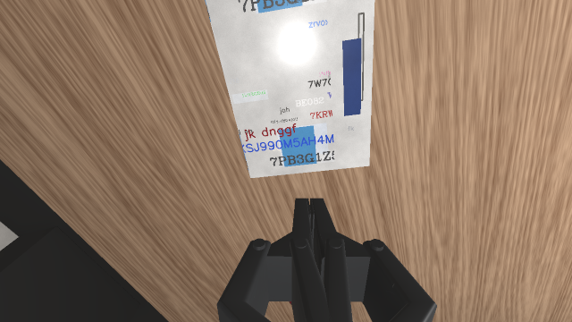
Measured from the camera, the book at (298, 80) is 26.8 cm away.
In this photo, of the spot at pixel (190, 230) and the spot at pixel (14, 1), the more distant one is the spot at pixel (190, 230).
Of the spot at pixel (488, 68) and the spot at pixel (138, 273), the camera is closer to the spot at pixel (488, 68).
